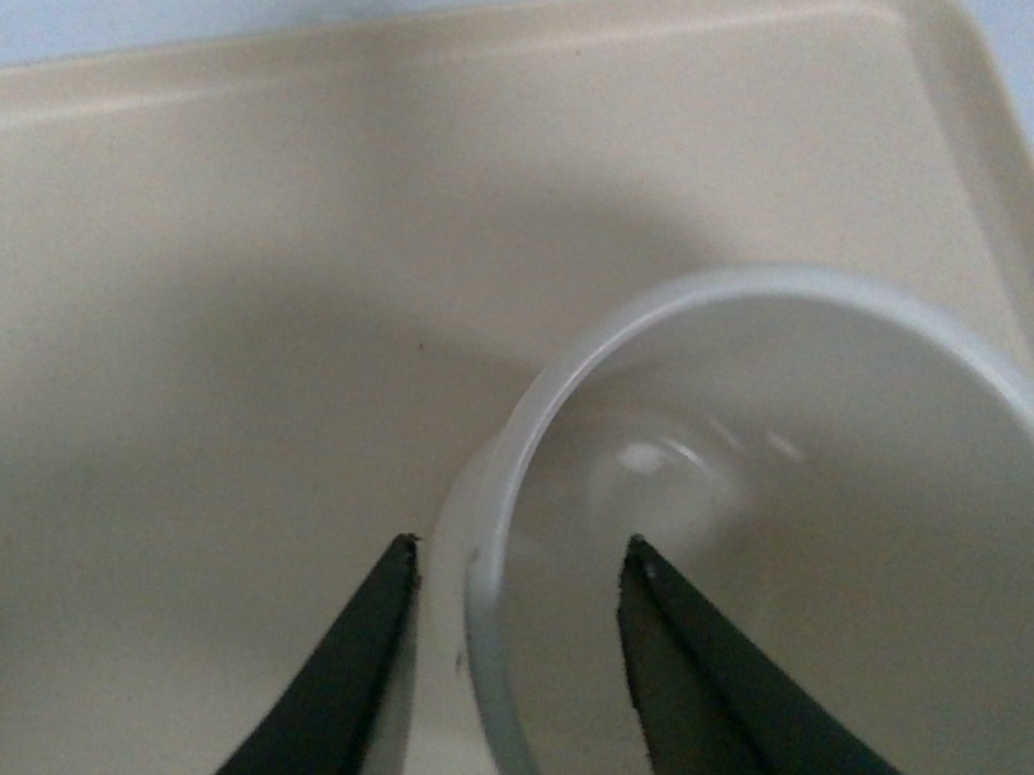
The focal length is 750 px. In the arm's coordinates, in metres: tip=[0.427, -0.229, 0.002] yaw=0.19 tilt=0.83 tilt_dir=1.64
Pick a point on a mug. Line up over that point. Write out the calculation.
Mug: at (776, 484)
Going straight down, the gripper lands at: (503, 540)
Offset right in the picture ~ 0.075 m
Offset up in the picture ~ 0.018 m
Picture right, in the arm's axes = (cos(yaw), sin(yaw)) = (cos(0.19), sin(0.19)) = (0.982, 0.189)
Picture up, in the arm's axes = (-sin(yaw), cos(yaw)) = (-0.189, 0.982)
Move = offset right * picture right + offset up * picture up = 0.075 * (0.982, 0.189) + 0.018 * (-0.189, 0.982) = (0.070, 0.032) m
New position = tip + move = (0.427, -0.229) + (0.070, 0.032) = (0.497, -0.197) m
Distance to move = sqrt(0.070**2 + 0.032**2) = 0.077 m
Lined up to begin with (within 0.02 m)? 0.077 >= 0.02, so no
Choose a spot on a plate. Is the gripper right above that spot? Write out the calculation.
Plate: at (177, 300)
Going straight down, the gripper lands at: (503, 540)
Offset right in the picture ~ -0.063 m
Offset up in the picture ~ 0.061 m
Picture right, in the arm's axes = (cos(yaw), sin(yaw)) = (cos(0.19), sin(0.19)) = (0.982, 0.189)
Picture up, in the arm's axes = (-sin(yaw), cos(yaw)) = (-0.189, 0.982)
Move = offset right * picture right + offset up * picture up = -0.063 * (0.982, 0.189) + 0.061 * (-0.189, 0.982) = (-0.073, 0.048) m
New position = tip + move = (0.427, -0.229) + (-0.073, 0.048) = (0.354, -0.181) m
Distance to move = sqrt((-0.073)**2 + 0.048**2) = 0.087 m
Lined up (within 0.02 m)? 0.087 >= 0.02, so no
